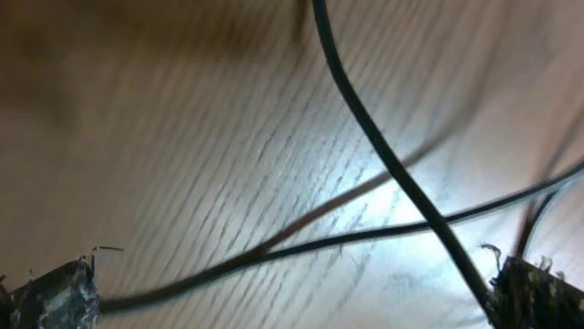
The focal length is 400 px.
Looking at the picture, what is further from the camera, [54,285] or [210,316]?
[210,316]

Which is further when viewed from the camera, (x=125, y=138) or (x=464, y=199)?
(x=464, y=199)

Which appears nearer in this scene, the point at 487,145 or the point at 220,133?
the point at 220,133

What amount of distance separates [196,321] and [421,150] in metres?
0.129

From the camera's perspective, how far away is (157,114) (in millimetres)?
147

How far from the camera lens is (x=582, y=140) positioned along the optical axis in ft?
0.665

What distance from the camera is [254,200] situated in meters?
0.169

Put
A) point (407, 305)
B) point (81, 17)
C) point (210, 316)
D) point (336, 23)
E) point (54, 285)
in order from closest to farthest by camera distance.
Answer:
1. point (54, 285)
2. point (81, 17)
3. point (336, 23)
4. point (210, 316)
5. point (407, 305)

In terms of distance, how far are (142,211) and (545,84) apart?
188 mm

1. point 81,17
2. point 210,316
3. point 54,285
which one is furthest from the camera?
point 210,316

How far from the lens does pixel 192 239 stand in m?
0.168

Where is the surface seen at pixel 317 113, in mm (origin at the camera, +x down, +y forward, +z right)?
(-21, 162, 10)

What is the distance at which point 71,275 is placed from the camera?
0.089 meters

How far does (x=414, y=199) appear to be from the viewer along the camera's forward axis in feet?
0.620

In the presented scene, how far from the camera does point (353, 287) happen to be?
0.652ft

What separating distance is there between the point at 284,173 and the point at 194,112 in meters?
0.045

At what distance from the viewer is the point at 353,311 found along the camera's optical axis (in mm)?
204

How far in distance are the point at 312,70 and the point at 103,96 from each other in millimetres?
77

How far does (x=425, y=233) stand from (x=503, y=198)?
0.045m

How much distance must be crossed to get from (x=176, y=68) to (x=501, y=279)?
0.393ft

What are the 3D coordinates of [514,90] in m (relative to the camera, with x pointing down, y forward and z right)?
(-0.034, 0.182, 0.102)

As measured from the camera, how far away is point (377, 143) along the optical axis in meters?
0.173

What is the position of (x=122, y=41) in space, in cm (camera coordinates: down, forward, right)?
(-4.2, 13.5, -5.8)
